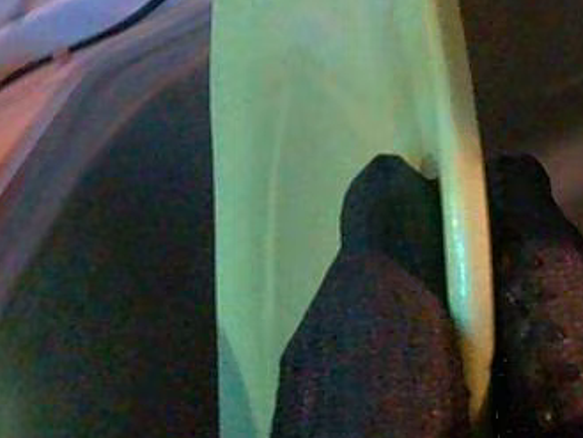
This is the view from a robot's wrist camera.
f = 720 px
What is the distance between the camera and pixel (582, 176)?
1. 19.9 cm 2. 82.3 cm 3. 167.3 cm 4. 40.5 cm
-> 4. 40.5 cm
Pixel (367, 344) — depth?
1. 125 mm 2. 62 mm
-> 2. 62 mm
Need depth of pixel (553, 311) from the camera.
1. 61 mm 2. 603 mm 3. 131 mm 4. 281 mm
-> 1. 61 mm
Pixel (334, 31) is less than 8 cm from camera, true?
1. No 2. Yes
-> 1. No
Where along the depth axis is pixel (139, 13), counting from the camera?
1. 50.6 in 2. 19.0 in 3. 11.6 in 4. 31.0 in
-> 2. 19.0 in
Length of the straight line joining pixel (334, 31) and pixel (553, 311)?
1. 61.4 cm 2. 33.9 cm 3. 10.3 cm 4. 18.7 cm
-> 3. 10.3 cm
